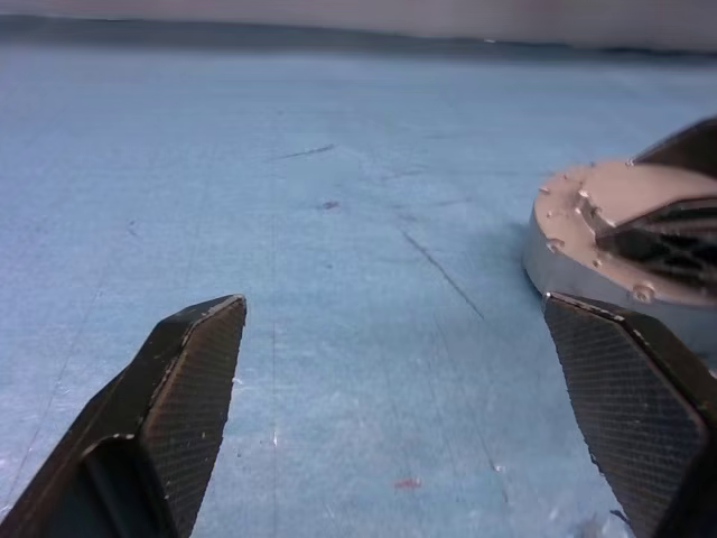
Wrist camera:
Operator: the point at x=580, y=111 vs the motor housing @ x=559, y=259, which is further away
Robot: the point at x=580, y=111
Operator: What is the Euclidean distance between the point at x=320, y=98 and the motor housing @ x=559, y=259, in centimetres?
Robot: about 24 centimetres
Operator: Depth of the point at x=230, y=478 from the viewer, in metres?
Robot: about 0.13 metres
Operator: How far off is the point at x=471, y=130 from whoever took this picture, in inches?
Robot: about 13 inches
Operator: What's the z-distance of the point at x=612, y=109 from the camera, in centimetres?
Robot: about 38 centimetres
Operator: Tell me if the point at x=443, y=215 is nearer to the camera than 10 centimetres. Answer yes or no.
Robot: no
